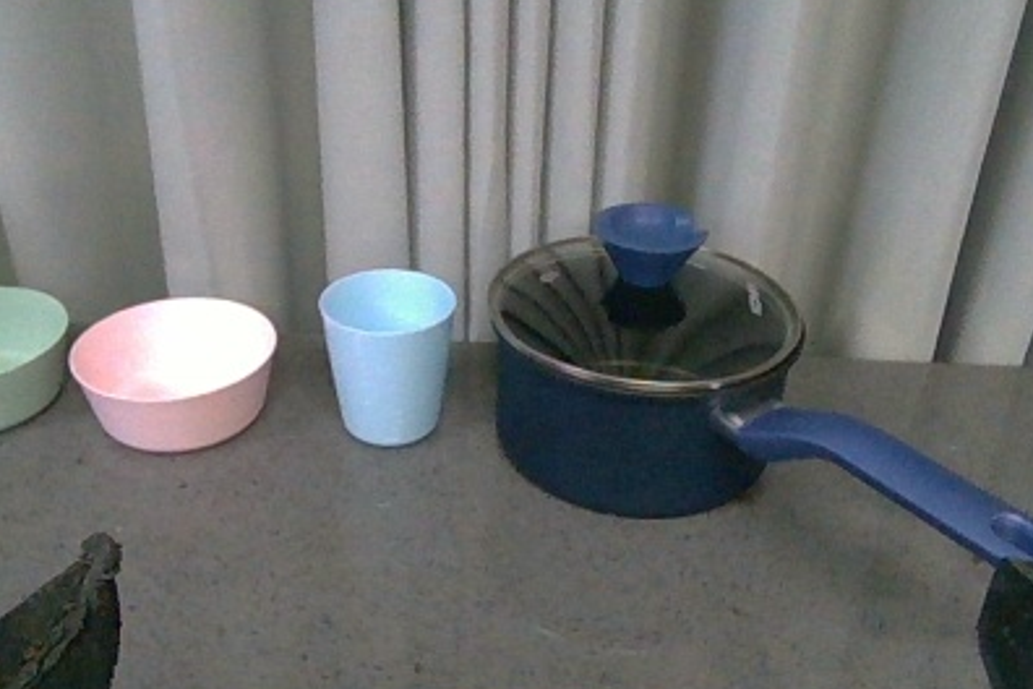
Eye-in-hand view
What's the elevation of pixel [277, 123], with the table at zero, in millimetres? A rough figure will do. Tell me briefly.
It's 135mm up.
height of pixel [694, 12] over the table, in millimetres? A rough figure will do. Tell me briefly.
It's 209mm up.
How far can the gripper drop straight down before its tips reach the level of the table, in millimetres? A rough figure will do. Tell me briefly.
I'd estimate 274mm.
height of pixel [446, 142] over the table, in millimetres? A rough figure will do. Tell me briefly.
It's 138mm up.
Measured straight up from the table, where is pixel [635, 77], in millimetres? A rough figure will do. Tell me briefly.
It's 179mm up.
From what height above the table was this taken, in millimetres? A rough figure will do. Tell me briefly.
The camera is at 345mm.
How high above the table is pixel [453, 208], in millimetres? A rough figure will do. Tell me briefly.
It's 96mm up.
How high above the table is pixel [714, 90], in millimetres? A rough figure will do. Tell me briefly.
Its height is 163mm.
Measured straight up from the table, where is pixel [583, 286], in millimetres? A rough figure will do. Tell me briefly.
It's 88mm up.
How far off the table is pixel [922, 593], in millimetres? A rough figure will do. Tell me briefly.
Its height is 0mm.
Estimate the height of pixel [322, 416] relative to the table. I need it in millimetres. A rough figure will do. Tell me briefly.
It's 0mm up.
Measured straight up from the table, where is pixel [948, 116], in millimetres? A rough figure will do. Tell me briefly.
It's 163mm up.
